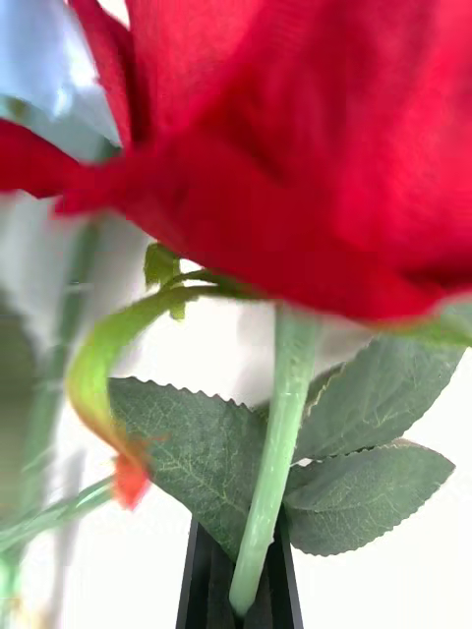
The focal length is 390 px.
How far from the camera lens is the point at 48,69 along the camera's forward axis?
9.3 cm

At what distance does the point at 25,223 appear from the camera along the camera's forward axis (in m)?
0.102

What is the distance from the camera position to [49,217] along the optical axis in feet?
0.332

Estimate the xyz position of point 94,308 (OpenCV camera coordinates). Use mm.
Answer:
(-37, -2, 106)

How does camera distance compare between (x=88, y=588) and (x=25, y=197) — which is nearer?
(x=25, y=197)

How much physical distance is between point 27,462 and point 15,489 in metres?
0.011

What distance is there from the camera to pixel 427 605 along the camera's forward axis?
0.412ft

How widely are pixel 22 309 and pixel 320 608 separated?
0.134 meters

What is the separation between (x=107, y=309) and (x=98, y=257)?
0.047ft

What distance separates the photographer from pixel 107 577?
0.421 feet

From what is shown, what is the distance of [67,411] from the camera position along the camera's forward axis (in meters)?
0.114

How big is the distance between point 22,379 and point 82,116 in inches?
2.91

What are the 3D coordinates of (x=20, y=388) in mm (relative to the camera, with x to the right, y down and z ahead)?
(-61, 21, 112)

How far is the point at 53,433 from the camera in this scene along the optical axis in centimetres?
11.6

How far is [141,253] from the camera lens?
0.102m

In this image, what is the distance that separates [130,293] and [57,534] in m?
0.085

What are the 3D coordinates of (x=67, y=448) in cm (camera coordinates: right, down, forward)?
(-5.0, 4.0, 11.7)

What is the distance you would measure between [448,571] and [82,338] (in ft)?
0.445

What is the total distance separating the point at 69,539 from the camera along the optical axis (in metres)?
0.125
